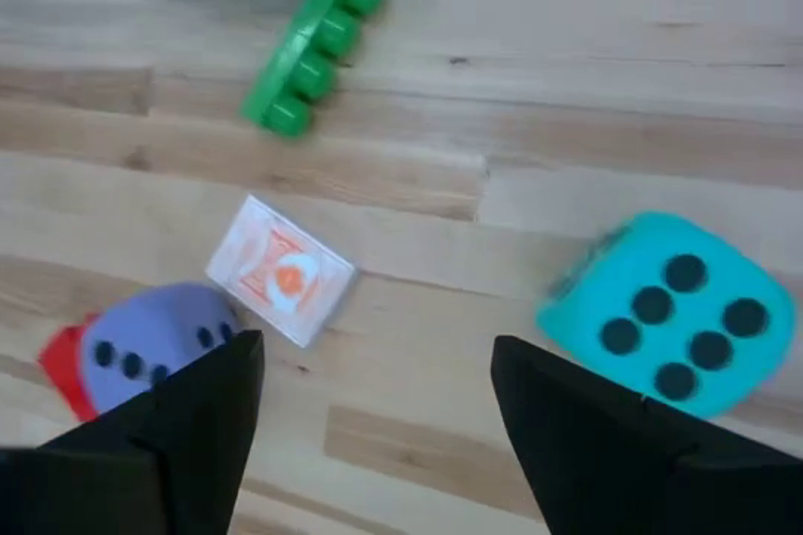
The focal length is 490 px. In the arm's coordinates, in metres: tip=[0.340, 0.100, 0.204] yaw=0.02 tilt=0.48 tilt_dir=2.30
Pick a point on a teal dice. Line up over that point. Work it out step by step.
Teal dice: pixel (668, 335)
Spot straight below the gripper: (455, 297)
Gap right in the image ≈ 0.097 m
Gap up in the image ≈ -0.010 m
Image right, in the arm's axes = (cos(yaw), sin(yaw)) = (cos(0.02), sin(0.02)) = (1.000, 0.020)
Image up, in the arm's axes = (-sin(yaw), cos(yaw)) = (-0.020, 1.000)
Move = gap right × image right + gap up × image up = 0.097 × (1.000, 0.020) + (-0.010) × (-0.020, 1.000) = (0.097, -0.008) m
Target = tip + move = (0.340, 0.100) + (0.097, -0.008) = (0.437, 0.092) m
Distance to move = √(0.097² + (-0.008)²) = 0.097 m
Lined up already (within 0.02 m)? 0.097 ≥ 0.02, so no
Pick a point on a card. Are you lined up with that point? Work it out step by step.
Card: pixel (284, 280)
Spot straight below the gripper: (455, 297)
Gap right in the image ≈ -0.111 m
Gap up in the image ≈ 0.009 m
Image right, in the arm's axes = (cos(yaw), sin(yaw)) = (cos(0.02), sin(0.02)) = (1.000, 0.020)
Image up, in the arm's axes = (-sin(yaw), cos(yaw)) = (-0.020, 1.000)
Move = gap right × image right + gap up × image up = -0.111 × (1.000, 0.020) + 0.009 × (-0.020, 1.000) = (-0.111, 0.007) m
Target = tip + move = (0.340, 0.100) + (-0.111, 0.007) = (0.229, 0.107) m
Distance to move = √((-0.111)² + 0.007²) = 0.111 m
Lined up (within 0.02 m)? 0.111 ≥ 0.02, so no
